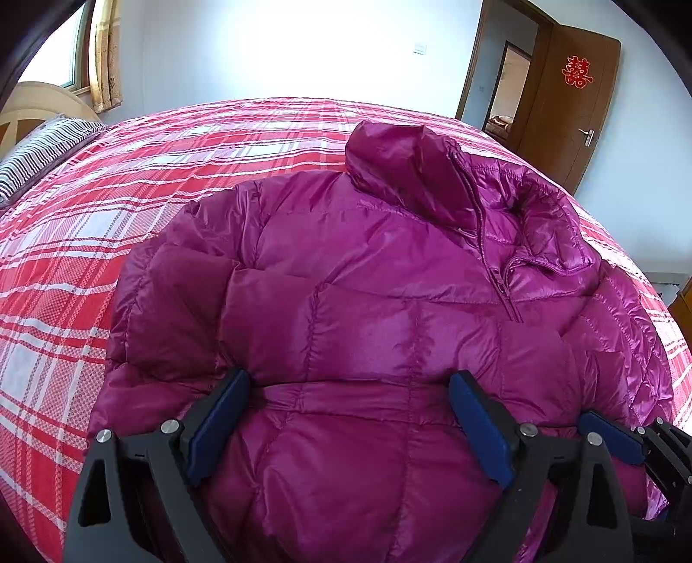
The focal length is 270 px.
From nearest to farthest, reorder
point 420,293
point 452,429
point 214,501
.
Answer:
1. point 214,501
2. point 452,429
3. point 420,293

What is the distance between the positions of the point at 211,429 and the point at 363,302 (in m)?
0.084

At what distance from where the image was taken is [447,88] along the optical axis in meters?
1.377

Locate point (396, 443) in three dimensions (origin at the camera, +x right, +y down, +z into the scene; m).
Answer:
(0.020, 0.058, 0.094)

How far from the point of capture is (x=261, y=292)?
121 millimetres

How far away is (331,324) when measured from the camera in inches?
4.63

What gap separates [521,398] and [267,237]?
0.541 ft

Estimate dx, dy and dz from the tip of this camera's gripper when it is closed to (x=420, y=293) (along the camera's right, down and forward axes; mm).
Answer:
(40, -36, 11)

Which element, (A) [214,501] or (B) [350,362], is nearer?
(A) [214,501]

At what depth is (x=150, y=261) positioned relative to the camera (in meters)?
0.122

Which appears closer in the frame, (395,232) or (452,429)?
(452,429)

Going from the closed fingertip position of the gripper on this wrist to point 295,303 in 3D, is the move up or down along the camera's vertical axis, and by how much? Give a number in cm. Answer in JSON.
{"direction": "up", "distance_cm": 3.2}

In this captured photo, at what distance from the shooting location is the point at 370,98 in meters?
1.445

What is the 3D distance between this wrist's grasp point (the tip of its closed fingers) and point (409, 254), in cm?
7.5

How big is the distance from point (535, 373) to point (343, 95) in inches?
74.65

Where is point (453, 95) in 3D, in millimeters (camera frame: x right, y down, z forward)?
(776, -1442, 1415)

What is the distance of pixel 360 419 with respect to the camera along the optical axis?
0.338ft

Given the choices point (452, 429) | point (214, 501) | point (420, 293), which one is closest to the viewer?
point (214, 501)

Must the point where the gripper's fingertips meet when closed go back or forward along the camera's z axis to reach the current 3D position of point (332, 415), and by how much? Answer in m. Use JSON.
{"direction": "back", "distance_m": 0.028}

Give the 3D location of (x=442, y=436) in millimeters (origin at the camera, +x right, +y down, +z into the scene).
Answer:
(40, 58, 96)

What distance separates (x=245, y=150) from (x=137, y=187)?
0.162 meters

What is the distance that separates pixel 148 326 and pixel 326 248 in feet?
0.340

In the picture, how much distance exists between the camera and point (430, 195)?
16.9cm

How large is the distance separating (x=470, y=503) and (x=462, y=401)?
0.143 ft

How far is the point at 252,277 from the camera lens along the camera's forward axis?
0.126 metres

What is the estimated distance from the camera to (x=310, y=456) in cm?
8.6
